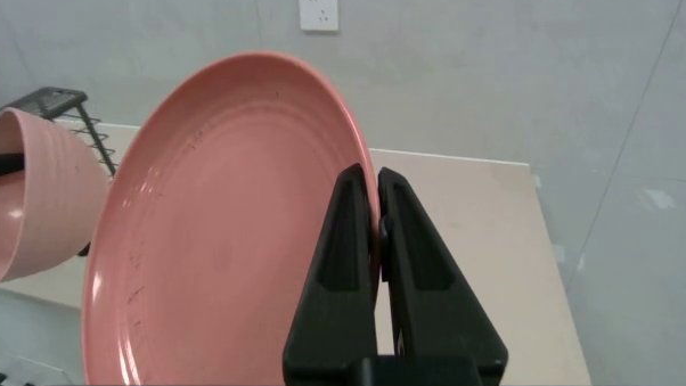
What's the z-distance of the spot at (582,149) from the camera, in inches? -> 30.4 in
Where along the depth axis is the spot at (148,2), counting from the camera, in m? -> 0.873 m
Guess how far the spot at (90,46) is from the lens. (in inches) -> 39.4 in
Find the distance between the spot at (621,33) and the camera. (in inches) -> 25.1 in
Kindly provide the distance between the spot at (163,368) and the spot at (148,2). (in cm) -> 97.3 cm
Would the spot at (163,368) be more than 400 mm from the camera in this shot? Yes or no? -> no
